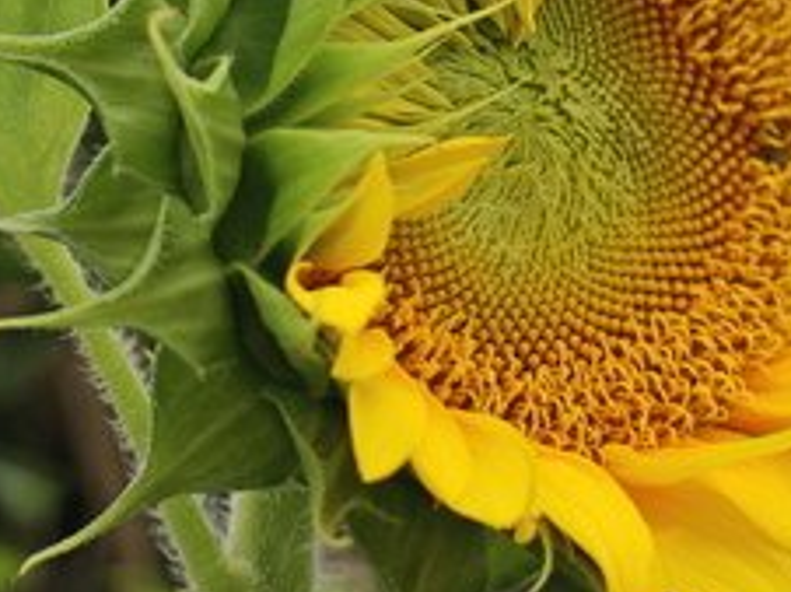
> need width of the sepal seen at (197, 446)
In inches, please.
0.8 in.
